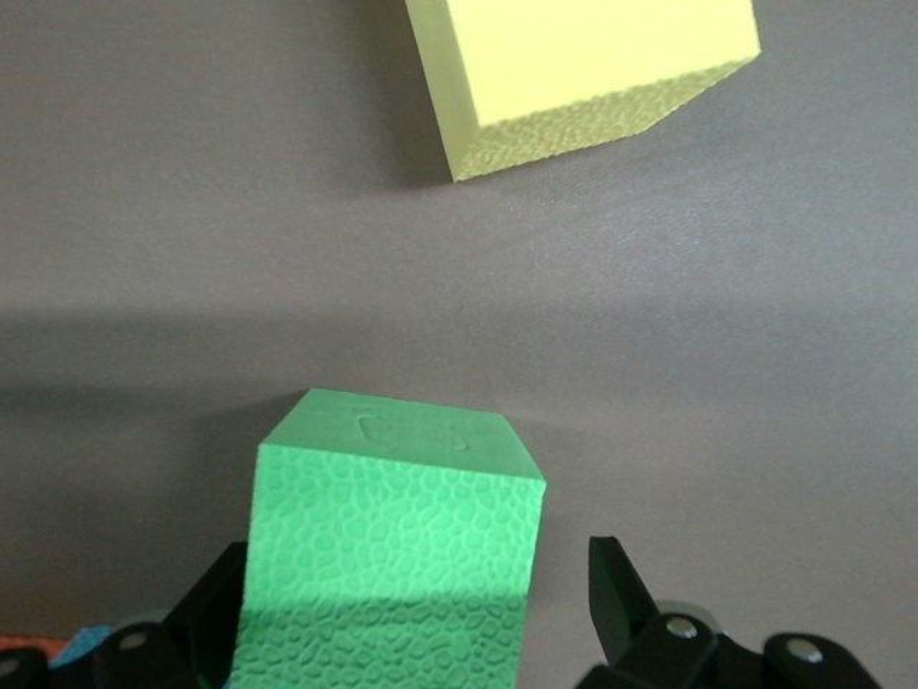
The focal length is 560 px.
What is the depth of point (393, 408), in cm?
16.0
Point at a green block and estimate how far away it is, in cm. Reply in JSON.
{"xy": [396, 510], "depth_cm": 11.2}
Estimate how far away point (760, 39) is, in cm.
17.2
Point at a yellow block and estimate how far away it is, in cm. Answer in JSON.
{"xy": [534, 79], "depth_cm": 10.9}
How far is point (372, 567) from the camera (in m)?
0.112
